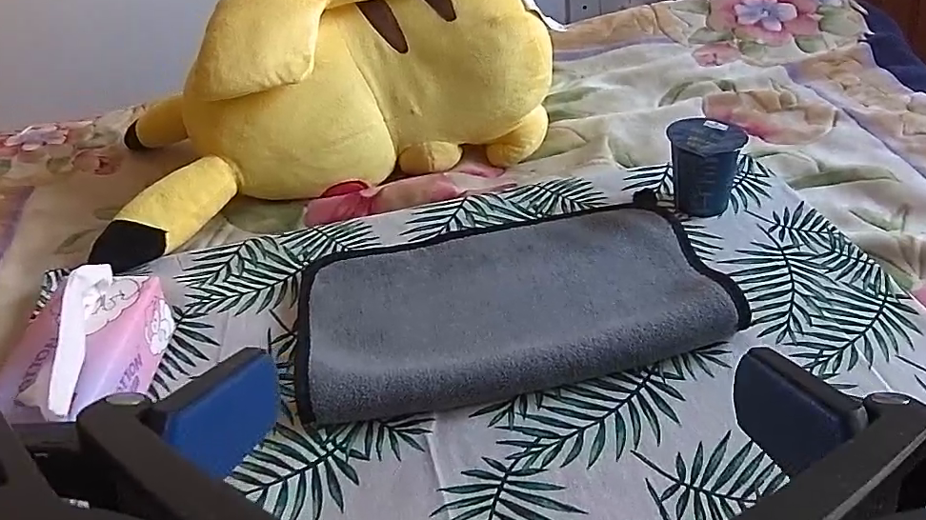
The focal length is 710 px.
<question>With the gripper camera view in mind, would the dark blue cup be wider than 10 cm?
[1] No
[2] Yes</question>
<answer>[1] No</answer>
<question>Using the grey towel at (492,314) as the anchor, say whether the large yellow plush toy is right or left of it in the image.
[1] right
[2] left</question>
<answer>[2] left</answer>
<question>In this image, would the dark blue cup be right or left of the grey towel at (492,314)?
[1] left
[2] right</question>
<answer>[2] right</answer>
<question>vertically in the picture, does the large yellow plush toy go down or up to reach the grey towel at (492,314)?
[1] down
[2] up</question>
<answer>[1] down</answer>
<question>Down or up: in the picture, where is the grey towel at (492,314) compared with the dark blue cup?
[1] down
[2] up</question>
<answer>[1] down</answer>
